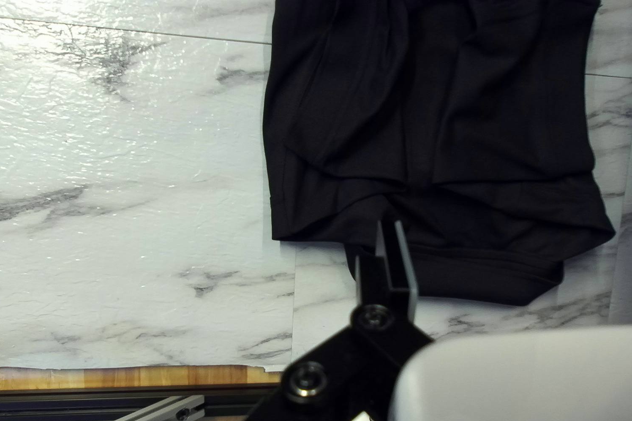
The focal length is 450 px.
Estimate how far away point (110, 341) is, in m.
0.372
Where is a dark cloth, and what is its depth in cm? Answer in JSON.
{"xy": [426, 130], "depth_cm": 37.4}
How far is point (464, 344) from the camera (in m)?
0.078
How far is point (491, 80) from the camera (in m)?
0.363
